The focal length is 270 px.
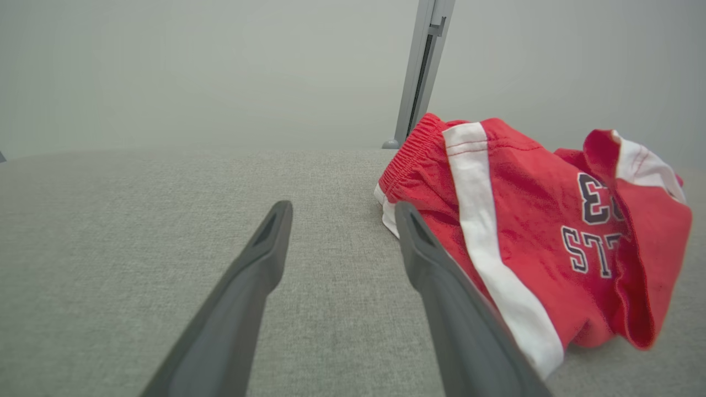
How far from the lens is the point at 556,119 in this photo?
0.65 m

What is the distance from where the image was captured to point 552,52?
55.9 cm

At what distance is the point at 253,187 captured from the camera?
25.4 cm

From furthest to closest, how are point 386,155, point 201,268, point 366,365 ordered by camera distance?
point 386,155 > point 201,268 > point 366,365

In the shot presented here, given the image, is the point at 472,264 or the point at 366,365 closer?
the point at 366,365

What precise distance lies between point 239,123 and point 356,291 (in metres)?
0.55

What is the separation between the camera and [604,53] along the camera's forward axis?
56.4 cm

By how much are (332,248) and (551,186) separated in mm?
144

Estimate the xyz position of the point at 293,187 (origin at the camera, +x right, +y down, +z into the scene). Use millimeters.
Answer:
(-56, -1, 259)

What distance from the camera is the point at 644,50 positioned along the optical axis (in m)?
0.56

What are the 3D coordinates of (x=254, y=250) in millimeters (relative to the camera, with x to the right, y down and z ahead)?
(-29, 18, 79)

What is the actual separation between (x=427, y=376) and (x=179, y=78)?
2.117 ft

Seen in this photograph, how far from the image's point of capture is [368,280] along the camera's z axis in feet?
0.58

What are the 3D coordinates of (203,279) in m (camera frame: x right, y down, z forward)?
(-0.095, 0.058, 0.170)

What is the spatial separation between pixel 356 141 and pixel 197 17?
1.286 feet

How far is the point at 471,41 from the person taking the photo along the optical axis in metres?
0.54

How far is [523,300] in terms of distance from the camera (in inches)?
5.25

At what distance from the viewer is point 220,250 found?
190 millimetres

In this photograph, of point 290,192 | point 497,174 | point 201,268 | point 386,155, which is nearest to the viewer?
point 497,174

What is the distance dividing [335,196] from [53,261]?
210 millimetres

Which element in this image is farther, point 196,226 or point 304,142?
point 304,142

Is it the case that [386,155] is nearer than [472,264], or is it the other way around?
[472,264]

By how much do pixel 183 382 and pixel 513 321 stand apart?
0.473 feet
